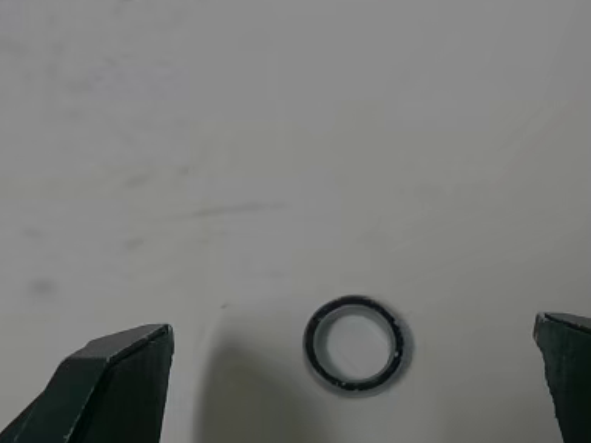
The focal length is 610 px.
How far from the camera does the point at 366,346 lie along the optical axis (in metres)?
0.12

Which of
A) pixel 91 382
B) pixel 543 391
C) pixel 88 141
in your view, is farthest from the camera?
pixel 88 141

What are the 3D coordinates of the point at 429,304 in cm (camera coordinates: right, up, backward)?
(2.6, -1.7, -12.0)

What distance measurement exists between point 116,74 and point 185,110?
0.02 metres

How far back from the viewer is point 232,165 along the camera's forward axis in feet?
0.45

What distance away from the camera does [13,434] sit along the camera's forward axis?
64 millimetres

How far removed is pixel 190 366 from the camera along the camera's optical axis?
0.389 ft

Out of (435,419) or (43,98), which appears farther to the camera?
(43,98)

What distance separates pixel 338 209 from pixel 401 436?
0.158 ft

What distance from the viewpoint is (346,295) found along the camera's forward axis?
0.403ft

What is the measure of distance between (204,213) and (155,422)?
2.10 inches

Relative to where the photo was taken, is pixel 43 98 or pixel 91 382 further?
pixel 43 98

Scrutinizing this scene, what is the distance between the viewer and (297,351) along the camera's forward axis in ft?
0.39

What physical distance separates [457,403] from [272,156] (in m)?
0.07

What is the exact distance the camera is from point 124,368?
0.08m

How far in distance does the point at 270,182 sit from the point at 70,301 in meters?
0.05

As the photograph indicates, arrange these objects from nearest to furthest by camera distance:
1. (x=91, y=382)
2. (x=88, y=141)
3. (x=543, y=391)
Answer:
(x=91, y=382), (x=543, y=391), (x=88, y=141)

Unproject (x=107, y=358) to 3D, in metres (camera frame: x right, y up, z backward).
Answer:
(-0.024, -0.017, -0.075)

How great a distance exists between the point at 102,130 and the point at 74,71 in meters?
0.02

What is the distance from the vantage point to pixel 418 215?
130 mm

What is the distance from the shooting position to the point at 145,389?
85 mm

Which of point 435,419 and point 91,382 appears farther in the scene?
point 435,419

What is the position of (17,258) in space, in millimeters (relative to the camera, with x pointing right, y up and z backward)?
(-59, -8, -129)
